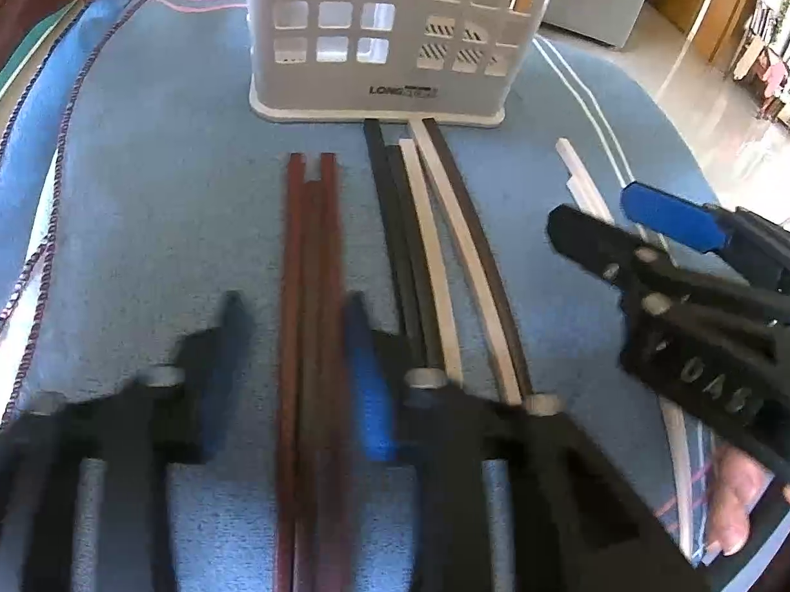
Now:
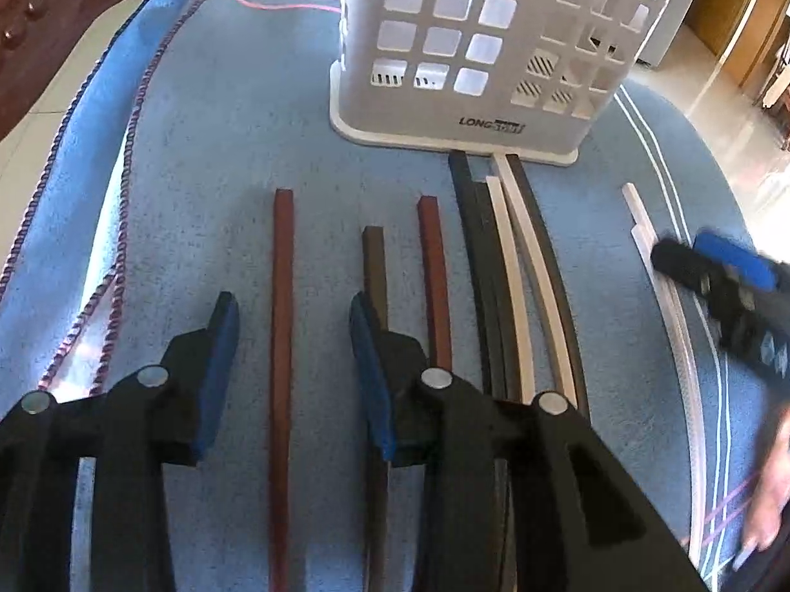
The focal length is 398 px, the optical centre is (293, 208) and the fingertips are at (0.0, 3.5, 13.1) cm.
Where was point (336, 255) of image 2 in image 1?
[251, 227]
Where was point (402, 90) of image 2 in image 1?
[307, 66]
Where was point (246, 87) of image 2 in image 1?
[174, 82]
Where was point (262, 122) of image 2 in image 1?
[184, 111]
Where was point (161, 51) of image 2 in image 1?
[94, 55]
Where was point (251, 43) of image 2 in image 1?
[181, 43]
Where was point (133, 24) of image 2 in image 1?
[72, 33]
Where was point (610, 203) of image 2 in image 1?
[541, 159]
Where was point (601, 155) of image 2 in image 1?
[532, 116]
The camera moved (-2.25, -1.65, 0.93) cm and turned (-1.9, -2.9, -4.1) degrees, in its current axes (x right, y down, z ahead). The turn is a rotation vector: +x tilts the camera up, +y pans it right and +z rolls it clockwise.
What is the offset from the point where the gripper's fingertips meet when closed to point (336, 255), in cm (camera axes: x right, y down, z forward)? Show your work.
In image 1: (251, 227)
Lens distortion: small
With the camera's turn undone = (251, 227) rotated by (1.9, 2.9, 4.1) degrees = (271, 211)
Disparity in x = 271 - 336 = -65 px
Pixels from centre = 271 - 293 = -22 px
Depth = (focal length × move right - pixels from centre × move ahead) / disparity = (398 × (-2.25) - (-22) × 0.93) / (-65) = (-895.5 - (-20.46)) / (-65) = -875.04 / (-65) = 13.5 cm
Right of the camera = (x - centre x) × depth / focal length = (336 - 293) × 13.5 / 398 = 1.5 cm
Down from the camera = (y - centre y) × depth / focal length = (255 - 208) × 13.5 / 398 = 1.6 cm
From the fingertips = (right, down, depth) - fingertips = (1.5, 1.6, 13.5) - (0.0, 3.5, 13.1) = (1.5, -1.9, 0.4) cm
Is that point where the fingertips would close? maybe
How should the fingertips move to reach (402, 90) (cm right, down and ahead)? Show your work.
In image 1: (307, 66)
Lens distortion: too large to triangulate
Estimated depth ≈ 13.6 cm
Right of the camera ≈ 3.9 cm
Down from the camera ≈ -4.3 cm
From the fingertips = (right, down, depth) - fingertips = (3.9, -4.3, 13.6) - (0.0, 3.5, 13.1) = (3.9, -7.8, 0.5) cm
Is that point where the fingertips would close? no
